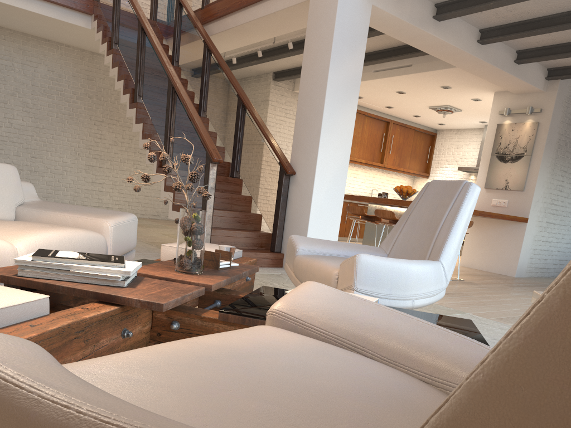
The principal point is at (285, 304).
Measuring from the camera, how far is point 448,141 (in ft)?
37.8

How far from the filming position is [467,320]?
209 cm

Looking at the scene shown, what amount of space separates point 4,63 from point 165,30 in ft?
9.20

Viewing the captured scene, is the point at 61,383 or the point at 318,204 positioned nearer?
the point at 61,383

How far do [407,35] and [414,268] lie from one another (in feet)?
13.9

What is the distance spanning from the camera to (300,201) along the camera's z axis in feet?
16.9

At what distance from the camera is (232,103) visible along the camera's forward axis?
602 cm

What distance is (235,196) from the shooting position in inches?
224

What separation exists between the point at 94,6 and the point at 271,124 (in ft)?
11.5

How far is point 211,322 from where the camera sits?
1.77 meters

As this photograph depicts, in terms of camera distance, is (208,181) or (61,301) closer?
(61,301)

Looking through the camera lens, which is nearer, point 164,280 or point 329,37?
point 164,280

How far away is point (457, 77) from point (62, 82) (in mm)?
6588

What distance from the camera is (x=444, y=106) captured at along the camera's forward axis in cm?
913

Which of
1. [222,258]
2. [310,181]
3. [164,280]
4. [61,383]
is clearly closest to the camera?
[61,383]

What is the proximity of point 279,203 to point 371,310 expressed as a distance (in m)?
4.20

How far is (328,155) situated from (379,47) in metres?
3.12

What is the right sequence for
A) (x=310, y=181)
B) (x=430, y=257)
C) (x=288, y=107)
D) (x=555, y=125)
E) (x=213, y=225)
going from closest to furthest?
(x=430, y=257), (x=310, y=181), (x=213, y=225), (x=555, y=125), (x=288, y=107)

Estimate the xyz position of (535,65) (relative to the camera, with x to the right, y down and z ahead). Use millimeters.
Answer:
(3510, -3357, 6823)

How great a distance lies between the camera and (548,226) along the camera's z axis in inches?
309

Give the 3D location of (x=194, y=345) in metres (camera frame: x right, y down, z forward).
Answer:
(-0.19, 0.09, 1.01)

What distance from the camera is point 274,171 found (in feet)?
17.7

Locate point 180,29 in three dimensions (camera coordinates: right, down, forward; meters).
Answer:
(-1.52, -3.98, 7.04)
